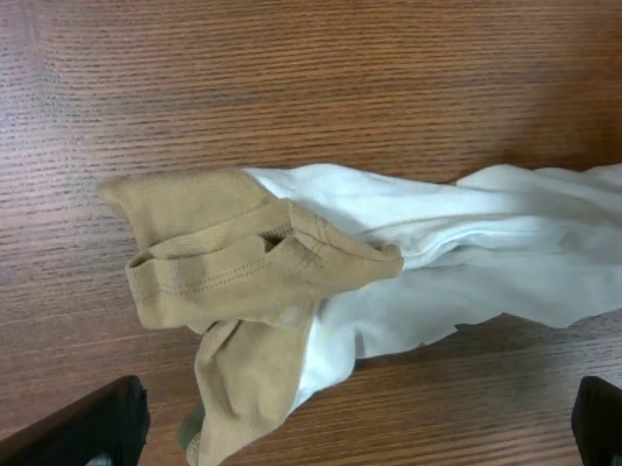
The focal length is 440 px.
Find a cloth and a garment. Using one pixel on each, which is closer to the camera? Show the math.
Cloth: pixel (241, 260), depth ~ 18.3 cm
Garment: pixel (549, 245), depth ~ 21.2 cm
Comparison: 18.3 < 21.2
Closer to the camera: cloth
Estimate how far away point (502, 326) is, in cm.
22.7
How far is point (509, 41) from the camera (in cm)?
20.5
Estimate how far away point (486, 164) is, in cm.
21.2
